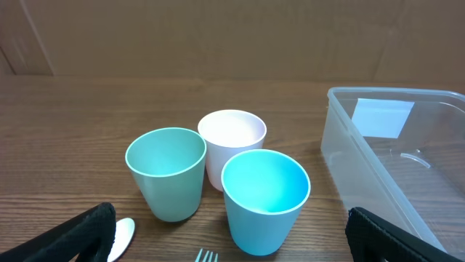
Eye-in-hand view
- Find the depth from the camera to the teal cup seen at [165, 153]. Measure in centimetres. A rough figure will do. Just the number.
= 28
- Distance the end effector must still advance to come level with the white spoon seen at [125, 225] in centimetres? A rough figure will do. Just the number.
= 11
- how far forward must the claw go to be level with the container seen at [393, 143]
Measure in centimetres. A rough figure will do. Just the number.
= 25
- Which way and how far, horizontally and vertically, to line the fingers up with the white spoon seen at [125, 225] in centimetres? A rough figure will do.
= 11 left and 13 down
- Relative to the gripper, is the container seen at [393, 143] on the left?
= No
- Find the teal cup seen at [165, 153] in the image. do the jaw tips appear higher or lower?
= Lower
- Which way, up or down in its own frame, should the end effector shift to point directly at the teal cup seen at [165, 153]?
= down
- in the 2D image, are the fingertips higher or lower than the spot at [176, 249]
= Higher
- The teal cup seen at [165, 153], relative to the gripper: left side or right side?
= left
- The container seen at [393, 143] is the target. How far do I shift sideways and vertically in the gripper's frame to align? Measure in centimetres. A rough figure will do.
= 25 right and 10 down
